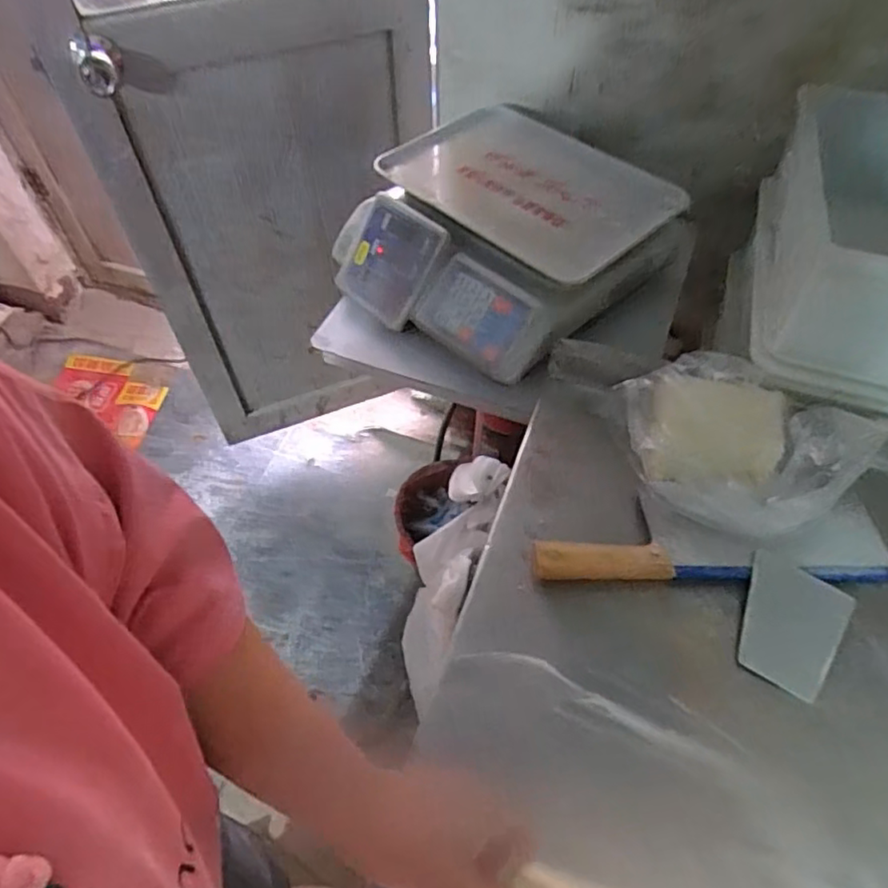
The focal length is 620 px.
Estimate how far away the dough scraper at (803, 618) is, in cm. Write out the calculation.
Endpoints: (808, 573), (763, 679)
Physical size ≈ 9.5 cm
Apparent size = √((808 - 763)² + (679 - 573)²) = 115 px
Depth = focal length · physical size / apparent size = 620 · 9.5 / 115 = 51.2 cm
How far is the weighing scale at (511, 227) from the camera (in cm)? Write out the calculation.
Endpoints: (372, 162), (634, 289)
Physical size ≈ 36.8 cm
Apparent size = √((634 - 372)² + (289 - 162)²) = 291 px
Depth = focal length · physical size / apparent size = 620 · 36.8 / 291 = 78.4 cm
